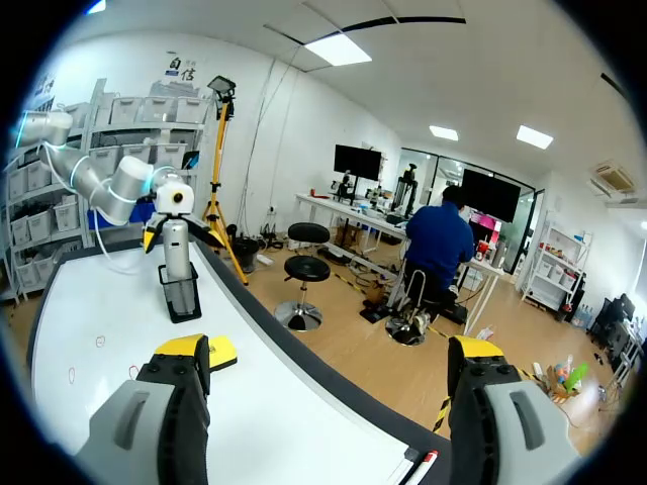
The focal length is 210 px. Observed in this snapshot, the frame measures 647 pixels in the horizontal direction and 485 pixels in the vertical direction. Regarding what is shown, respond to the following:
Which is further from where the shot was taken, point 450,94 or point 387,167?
point 387,167

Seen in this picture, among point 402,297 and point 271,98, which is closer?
point 402,297

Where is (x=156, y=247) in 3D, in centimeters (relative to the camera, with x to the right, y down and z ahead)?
(-61.0, -0.1, 57.2)

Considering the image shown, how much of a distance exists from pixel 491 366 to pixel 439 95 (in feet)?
11.40

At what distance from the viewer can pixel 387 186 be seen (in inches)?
213.31

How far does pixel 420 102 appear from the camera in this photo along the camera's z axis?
2670mm

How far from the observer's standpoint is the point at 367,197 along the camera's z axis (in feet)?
8.94

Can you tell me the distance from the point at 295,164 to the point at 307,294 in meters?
2.06

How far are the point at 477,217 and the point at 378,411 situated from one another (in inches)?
80.49

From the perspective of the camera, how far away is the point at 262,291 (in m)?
1.85

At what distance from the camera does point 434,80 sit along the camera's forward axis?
1853mm

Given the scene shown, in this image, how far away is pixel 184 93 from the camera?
1244mm

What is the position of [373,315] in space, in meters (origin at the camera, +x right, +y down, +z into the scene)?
(0.390, 0.596, 1.766)

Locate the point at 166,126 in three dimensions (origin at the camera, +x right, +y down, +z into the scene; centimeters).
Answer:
(-136.6, -101.5, 118.1)

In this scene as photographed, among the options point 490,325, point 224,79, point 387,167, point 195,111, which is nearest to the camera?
point 224,79

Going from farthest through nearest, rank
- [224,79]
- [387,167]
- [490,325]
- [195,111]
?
[387,167]
[490,325]
[195,111]
[224,79]

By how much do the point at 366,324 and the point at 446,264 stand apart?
832mm

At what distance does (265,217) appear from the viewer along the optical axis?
3.02m

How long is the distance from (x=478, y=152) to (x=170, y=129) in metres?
5.73

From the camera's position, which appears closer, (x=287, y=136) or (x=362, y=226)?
(x=287, y=136)

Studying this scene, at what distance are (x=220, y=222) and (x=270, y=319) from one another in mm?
2023

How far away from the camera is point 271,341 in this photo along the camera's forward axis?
1.209 ft

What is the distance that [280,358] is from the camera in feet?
1.10
